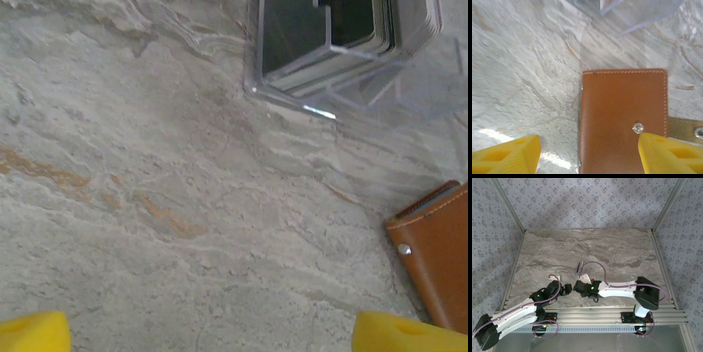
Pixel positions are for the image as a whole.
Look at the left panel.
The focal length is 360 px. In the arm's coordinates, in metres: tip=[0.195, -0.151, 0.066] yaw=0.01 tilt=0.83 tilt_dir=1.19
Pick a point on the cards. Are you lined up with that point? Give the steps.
Cards: pixel (400, 24)
Spot straight below the gripper: (158, 324)
Offset right in the picture ≈ 0.090 m
Offset up in the picture ≈ 0.125 m
Picture right, in the arm's axes = (cos(yaw), sin(yaw)) = (cos(0.01), sin(0.01)) = (1.000, 0.010)
Picture up, in the arm's axes = (-sin(yaw), cos(yaw)) = (-0.010, 1.000)
Move = offset right × picture right + offset up × picture up = 0.090 × (1.000, 0.010) + 0.125 × (-0.010, 1.000) = (0.089, 0.126) m
Goal = tip + move = (0.195, -0.151) + (0.089, 0.126) = (0.284, -0.025) m
Length of the move = √(0.089² + 0.126²) = 0.154 m
Lined up (within 0.02 m)? 0.154 ≥ 0.02, so no
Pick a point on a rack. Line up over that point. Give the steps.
Rack: pixel (301, 79)
Spot straight below the gripper: (158, 324)
Offset right in the picture ≈ 0.062 m
Offset up in the picture ≈ 0.113 m
Picture right, in the arm's axes = (cos(yaw), sin(yaw)) = (cos(0.01), sin(0.01)) = (1.000, 0.010)
Picture up, in the arm's axes = (-sin(yaw), cos(yaw)) = (-0.010, 1.000)
Move = offset right × picture right + offset up × picture up = 0.062 × (1.000, 0.010) + 0.113 × (-0.010, 1.000) = (0.061, 0.114) m
Goal = tip + move = (0.195, -0.151) + (0.061, 0.114) = (0.256, -0.037) m
Length of the move = √(0.061² + 0.114²) = 0.129 m
Lined up already (within 0.02 m)? 0.129 ≥ 0.02, so no
